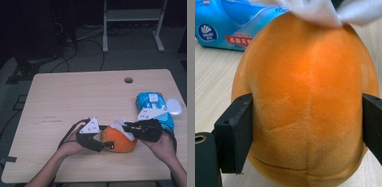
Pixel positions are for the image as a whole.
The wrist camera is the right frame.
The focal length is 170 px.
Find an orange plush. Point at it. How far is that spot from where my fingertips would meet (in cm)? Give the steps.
Where the fingertips would meet: at (305, 104), depth ~ 11.4 cm
Orange plush: at (307, 96), depth ~ 7.4 cm
Ahead = object depth - fingertip depth = 7.4 - 11.4 = -4.0 cm
Right of the fingertips ~ -0.3 cm
Down from the fingertips ~ -0.6 cm
Distance = sqrt(ahead**2 + right**2 + down**2) = sqrt((-4.0)**2 + (-0.3)**2 + (-0.6)**2) = 4.1 cm
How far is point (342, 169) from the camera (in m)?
0.075
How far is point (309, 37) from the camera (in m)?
0.082
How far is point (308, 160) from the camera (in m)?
0.073
